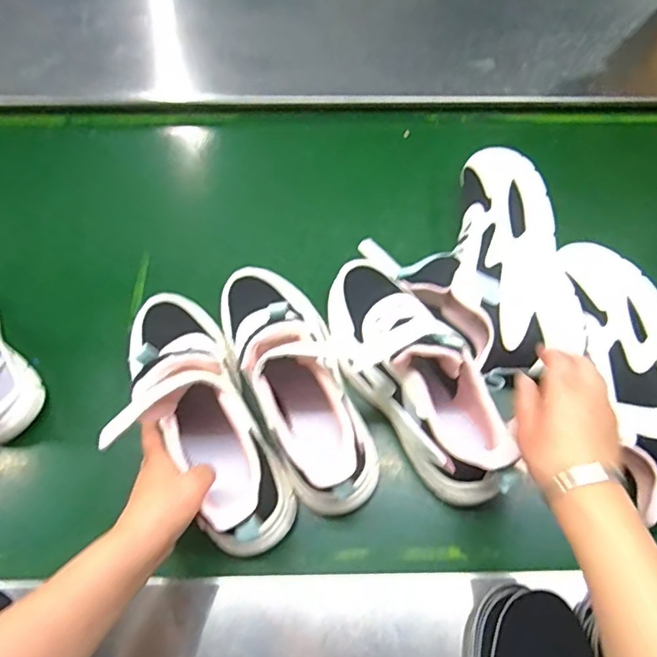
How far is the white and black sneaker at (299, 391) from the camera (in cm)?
49.3
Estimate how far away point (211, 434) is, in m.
0.422
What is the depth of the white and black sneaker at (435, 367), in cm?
48.9
